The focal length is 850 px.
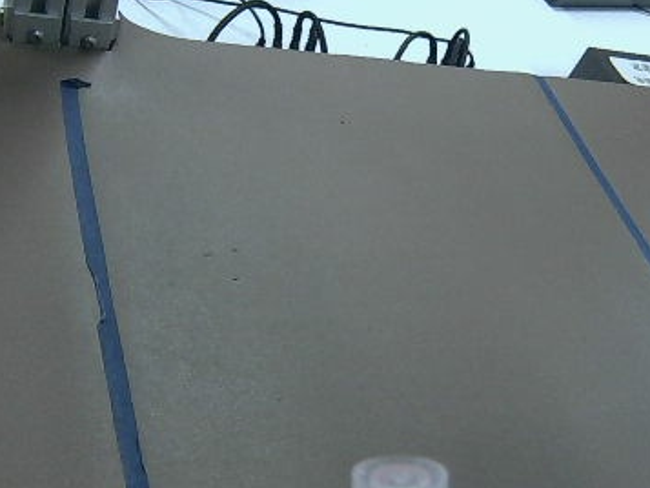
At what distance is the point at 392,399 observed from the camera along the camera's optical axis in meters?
0.45

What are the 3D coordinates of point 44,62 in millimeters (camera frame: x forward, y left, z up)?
(533, 174, 113)

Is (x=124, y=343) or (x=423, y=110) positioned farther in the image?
(x=423, y=110)

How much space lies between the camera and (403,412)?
449 millimetres

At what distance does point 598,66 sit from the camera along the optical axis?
0.88m

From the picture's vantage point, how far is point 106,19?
53.8 centimetres

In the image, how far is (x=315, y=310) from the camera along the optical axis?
47.6 centimetres

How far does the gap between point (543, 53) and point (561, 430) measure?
61.1 cm

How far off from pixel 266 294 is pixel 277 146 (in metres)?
0.13

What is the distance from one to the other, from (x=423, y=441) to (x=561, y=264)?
0.20 metres

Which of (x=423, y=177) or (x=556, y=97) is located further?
(x=556, y=97)

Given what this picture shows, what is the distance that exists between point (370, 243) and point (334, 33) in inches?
15.50

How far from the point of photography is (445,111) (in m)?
0.65

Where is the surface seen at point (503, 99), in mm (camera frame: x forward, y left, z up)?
(691, -145, 118)

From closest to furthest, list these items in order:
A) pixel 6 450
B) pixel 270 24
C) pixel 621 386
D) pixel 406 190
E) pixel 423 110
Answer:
pixel 6 450 → pixel 621 386 → pixel 406 190 → pixel 423 110 → pixel 270 24

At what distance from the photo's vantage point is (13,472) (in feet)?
1.18

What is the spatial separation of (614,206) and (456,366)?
0.24m

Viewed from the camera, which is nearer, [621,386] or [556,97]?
[621,386]

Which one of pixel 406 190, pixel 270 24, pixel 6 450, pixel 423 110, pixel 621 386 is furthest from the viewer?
pixel 270 24

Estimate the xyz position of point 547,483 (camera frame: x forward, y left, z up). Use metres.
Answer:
(0.449, -0.119, -0.128)

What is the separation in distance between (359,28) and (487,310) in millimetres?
449

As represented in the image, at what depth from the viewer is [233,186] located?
20.45 inches

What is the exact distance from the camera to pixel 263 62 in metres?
0.61
